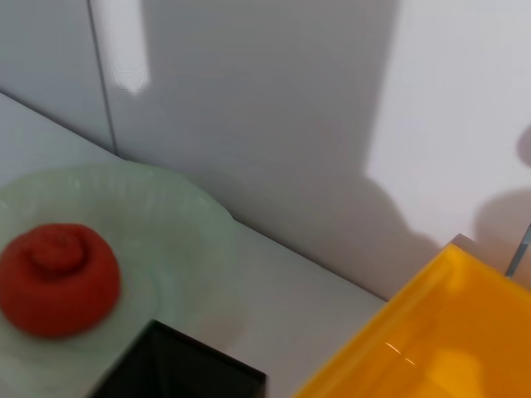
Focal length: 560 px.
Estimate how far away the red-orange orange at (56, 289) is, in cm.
40.4
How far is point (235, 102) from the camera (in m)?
0.45
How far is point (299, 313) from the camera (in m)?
0.46
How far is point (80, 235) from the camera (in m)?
0.43
